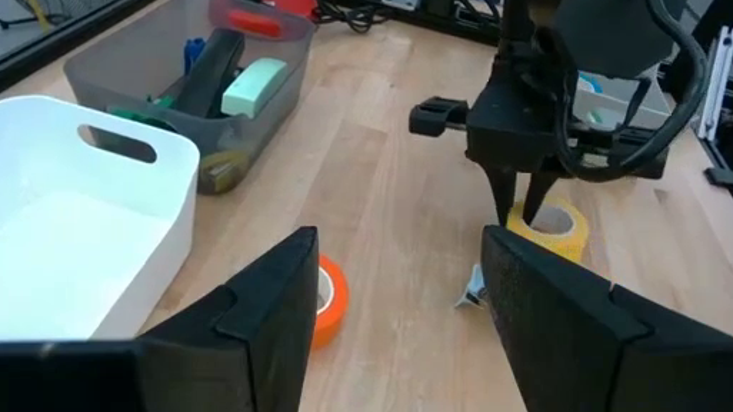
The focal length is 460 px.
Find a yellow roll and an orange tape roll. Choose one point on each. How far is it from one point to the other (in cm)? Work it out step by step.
Yellow roll: pixel (559, 221), depth ≈ 37.7 cm
Orange tape roll: pixel (330, 283), depth ≈ 29.9 cm
Gap across the image ≈ 18.5 cm
Depth gap = 37.7 - 29.9 = 7.8 cm
Straight-line distance = sqrt(gap across the image^2 + depth gap^2) = sqrt(18.5^2 + 7.8^2) = 20.1 cm
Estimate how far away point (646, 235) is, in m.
0.420
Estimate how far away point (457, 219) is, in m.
0.396
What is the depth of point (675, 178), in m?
0.499
